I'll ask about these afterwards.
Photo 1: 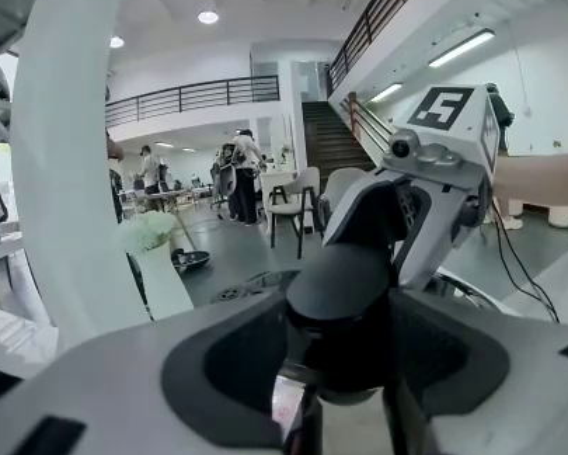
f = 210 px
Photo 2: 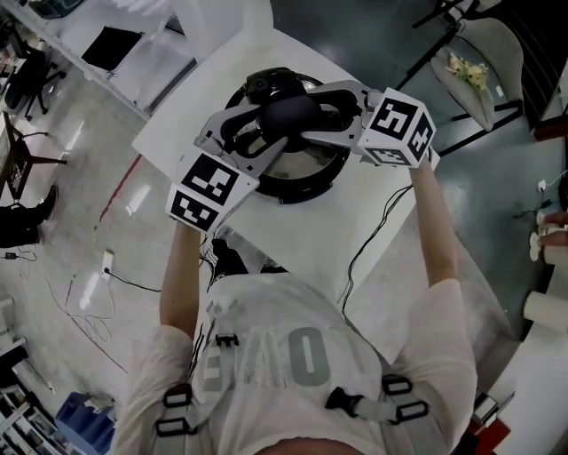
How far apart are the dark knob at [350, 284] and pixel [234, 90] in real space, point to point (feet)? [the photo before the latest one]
21.3 feet
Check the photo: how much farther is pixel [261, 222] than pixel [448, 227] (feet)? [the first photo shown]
10.5 feet
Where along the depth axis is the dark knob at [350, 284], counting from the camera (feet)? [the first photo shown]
0.4 feet
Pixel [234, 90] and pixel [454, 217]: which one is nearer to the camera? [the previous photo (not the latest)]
pixel [454, 217]
